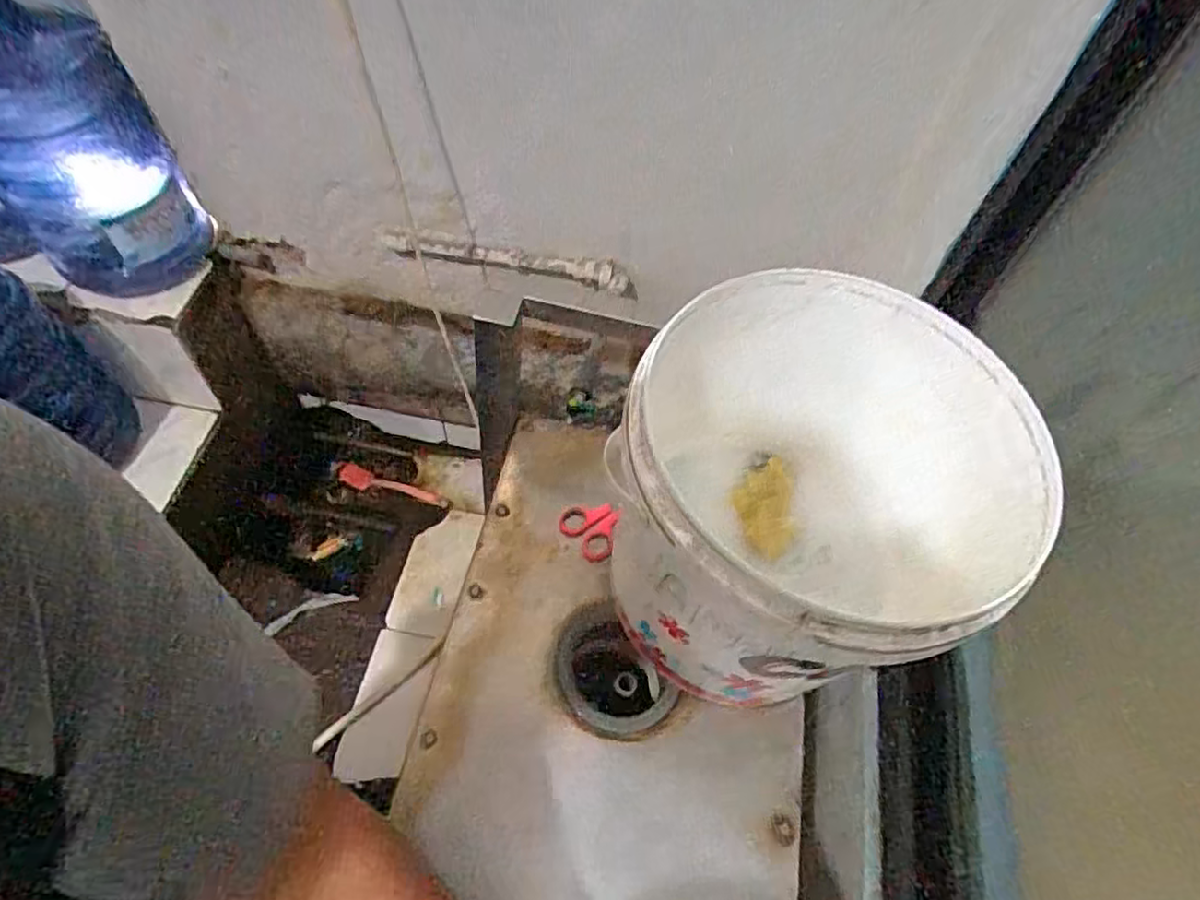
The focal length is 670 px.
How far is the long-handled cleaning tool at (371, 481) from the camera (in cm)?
171.7
